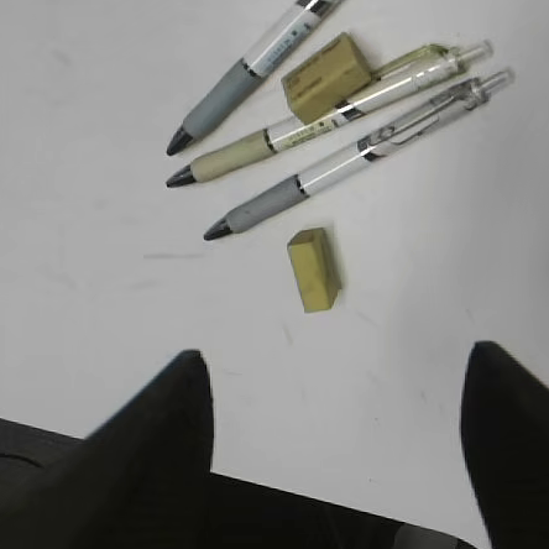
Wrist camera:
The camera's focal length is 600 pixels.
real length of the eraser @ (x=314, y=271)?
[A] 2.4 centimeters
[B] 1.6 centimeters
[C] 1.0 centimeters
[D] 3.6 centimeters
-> D
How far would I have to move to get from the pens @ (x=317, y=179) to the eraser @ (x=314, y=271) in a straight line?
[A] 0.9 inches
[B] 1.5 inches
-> B
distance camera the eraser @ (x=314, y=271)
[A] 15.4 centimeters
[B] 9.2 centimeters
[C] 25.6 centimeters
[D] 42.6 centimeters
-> C
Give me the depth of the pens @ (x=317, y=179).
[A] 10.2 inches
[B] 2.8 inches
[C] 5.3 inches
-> A
